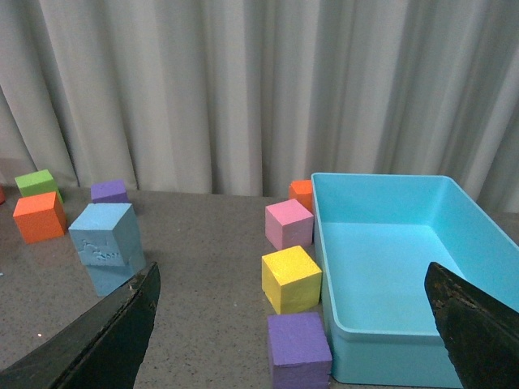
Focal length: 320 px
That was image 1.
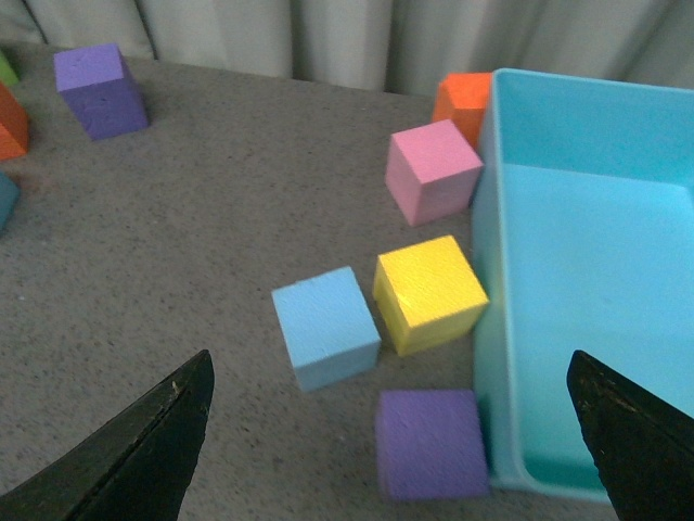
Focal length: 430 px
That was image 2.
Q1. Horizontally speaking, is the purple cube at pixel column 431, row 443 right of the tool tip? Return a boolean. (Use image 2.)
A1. True

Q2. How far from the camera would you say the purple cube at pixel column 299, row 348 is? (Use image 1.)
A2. Around 32.3 cm

